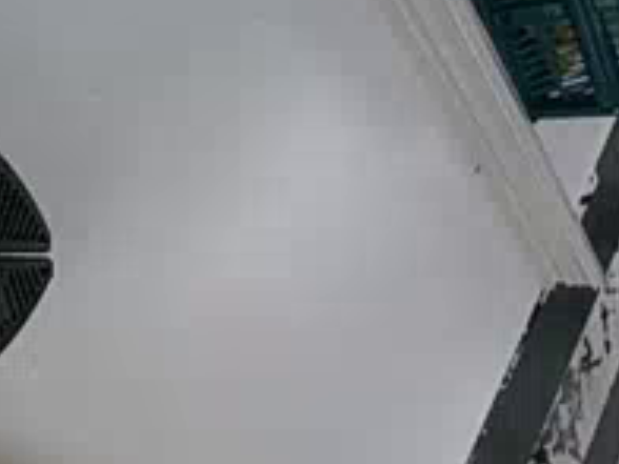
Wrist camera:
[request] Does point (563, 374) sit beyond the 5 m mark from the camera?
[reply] nope
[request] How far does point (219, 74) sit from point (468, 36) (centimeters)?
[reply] Approximately 15.5 cm.
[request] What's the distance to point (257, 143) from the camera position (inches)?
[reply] It's roughly 13.2 in from the lens.
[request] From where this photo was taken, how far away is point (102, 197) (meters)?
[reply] It's roughly 0.276 m from the lens.
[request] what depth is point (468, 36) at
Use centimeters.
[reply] 39.2 cm or so.
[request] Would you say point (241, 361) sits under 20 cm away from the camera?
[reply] nope
